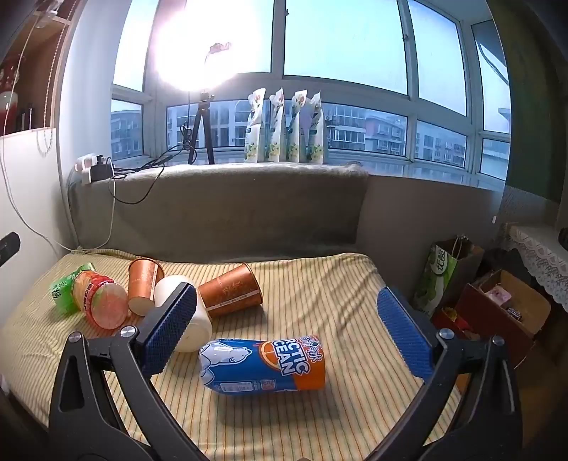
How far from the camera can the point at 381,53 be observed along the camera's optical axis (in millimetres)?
996

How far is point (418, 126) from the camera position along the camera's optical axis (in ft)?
3.87

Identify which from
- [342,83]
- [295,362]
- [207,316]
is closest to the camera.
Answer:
[295,362]

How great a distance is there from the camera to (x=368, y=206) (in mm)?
503

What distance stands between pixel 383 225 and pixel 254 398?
0.48 m

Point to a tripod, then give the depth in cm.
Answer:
(207, 137), 51.3 cm

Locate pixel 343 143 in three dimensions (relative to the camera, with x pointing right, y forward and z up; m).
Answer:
(0.358, 1.248, 0.495)

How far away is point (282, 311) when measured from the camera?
0.32 meters

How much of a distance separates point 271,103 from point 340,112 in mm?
760

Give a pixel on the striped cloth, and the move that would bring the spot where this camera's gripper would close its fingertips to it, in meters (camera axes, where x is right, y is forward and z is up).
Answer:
(319, 283), offset (0.061, 0.252, -0.071)

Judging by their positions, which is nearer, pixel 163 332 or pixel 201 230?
pixel 163 332

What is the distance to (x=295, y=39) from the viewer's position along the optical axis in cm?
95.0

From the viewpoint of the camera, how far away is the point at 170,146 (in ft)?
3.72

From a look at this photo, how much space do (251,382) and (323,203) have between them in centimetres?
39.7

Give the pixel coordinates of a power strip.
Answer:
(95, 168)

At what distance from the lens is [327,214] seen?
1.641ft

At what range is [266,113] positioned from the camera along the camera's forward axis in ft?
1.86

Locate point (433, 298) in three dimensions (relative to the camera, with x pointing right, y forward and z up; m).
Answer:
(0.461, 0.535, -0.230)

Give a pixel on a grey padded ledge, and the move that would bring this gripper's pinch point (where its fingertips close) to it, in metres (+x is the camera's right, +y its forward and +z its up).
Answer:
(248,209), offset (-0.082, 0.347, 0.068)

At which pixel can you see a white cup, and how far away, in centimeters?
(193,329), 22.4 centimeters

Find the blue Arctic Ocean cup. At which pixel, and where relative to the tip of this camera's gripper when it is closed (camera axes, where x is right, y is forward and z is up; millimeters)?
(262, 365), offset (-22, 44, -96)

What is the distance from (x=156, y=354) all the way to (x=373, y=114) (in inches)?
57.76

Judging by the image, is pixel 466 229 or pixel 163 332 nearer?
pixel 163 332
